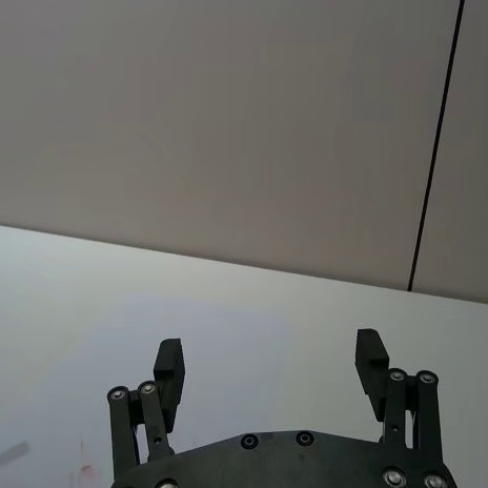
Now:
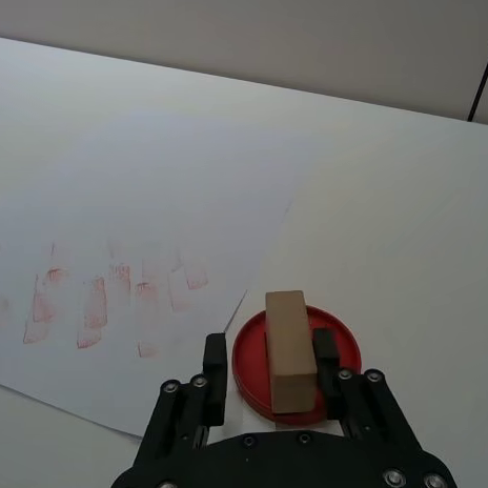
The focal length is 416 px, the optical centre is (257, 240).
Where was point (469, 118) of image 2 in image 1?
[409, 288]
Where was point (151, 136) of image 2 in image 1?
[152, 321]
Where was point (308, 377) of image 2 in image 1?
out of view
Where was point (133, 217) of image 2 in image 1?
hidden
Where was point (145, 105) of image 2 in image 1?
[142, 290]
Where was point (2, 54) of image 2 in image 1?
[6, 242]
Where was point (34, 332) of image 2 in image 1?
out of view
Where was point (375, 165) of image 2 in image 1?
[343, 338]
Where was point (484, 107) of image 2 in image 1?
[419, 277]
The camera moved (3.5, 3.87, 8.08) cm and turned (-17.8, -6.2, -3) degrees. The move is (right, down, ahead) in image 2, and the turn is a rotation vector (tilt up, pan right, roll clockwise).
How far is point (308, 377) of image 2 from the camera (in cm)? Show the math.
In image 1: out of view, so can't triangulate
Depth ≈ 16.5 cm
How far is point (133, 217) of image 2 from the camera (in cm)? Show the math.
In image 1: hidden, so can't triangulate
Depth ≈ 30.8 cm
